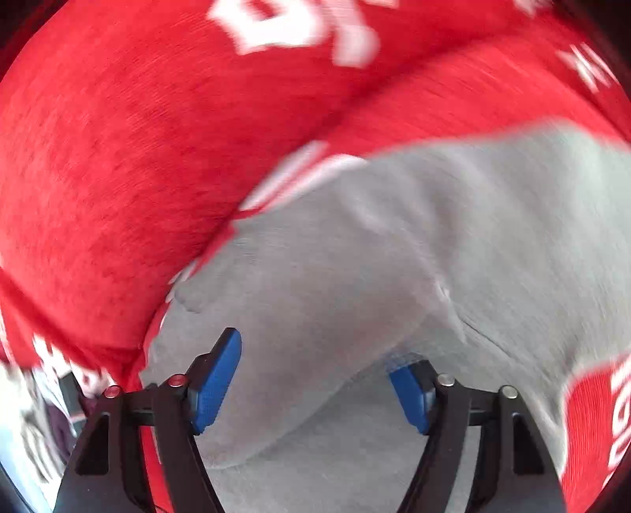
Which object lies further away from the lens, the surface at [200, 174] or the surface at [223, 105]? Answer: As for the surface at [200, 174] and the surface at [223, 105], the farther away is the surface at [200, 174].
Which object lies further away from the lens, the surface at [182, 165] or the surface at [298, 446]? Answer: As for the surface at [182, 165] and the surface at [298, 446], the farther away is the surface at [182, 165].
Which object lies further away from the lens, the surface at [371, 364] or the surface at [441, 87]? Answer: As for the surface at [371, 364] and the surface at [441, 87], the farther away is the surface at [441, 87].
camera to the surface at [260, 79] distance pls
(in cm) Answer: The camera is separated from the surface at [260, 79] by 13.0 cm.
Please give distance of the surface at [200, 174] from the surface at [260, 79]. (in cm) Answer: The Euclidean distance from the surface at [200, 174] to the surface at [260, 79] measures 9.1 cm.
